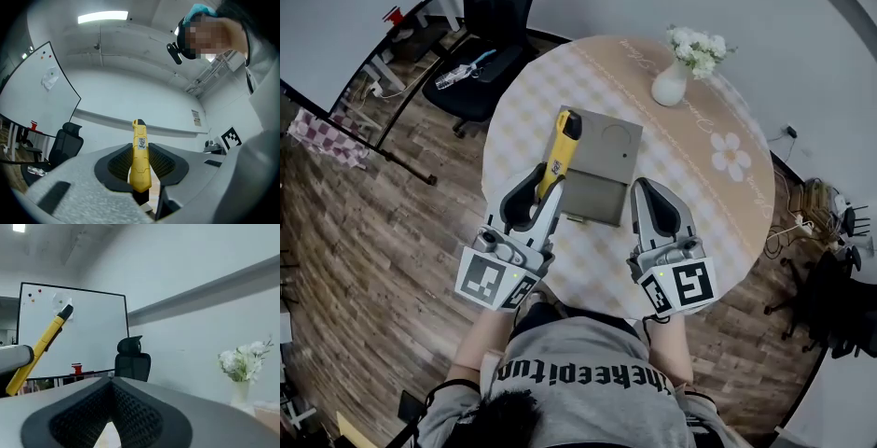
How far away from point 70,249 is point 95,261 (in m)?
0.714

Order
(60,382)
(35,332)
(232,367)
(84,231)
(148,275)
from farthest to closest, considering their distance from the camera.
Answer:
(84,231) → (60,382) → (148,275) → (35,332) → (232,367)

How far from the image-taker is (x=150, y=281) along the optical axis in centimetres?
143.1

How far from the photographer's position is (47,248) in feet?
7.622

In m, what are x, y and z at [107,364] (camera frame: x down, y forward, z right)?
(0.315, 1.486, -0.341)

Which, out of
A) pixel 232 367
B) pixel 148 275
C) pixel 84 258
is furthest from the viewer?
pixel 84 258

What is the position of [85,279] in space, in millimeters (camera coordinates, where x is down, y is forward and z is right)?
(-1247, 2771, -1201)

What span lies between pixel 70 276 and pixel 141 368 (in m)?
2.991

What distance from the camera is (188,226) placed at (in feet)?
3.353

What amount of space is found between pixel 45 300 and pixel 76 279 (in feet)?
7.515

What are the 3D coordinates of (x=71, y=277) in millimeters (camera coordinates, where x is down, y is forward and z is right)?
(-1401, 2927, -1651)

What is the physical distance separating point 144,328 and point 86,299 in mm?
769

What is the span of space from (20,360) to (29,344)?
1.187 m

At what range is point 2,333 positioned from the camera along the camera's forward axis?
470.9 cm

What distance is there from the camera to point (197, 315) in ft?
4.058

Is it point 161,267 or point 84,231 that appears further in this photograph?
point 84,231

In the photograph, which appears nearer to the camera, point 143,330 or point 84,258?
point 143,330

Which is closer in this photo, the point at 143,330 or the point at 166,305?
the point at 166,305

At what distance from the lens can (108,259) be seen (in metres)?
2.033

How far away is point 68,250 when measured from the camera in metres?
2.471

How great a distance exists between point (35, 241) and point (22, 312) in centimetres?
219.7

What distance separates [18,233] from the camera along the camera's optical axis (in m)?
1.689

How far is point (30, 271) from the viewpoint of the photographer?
90.49 inches
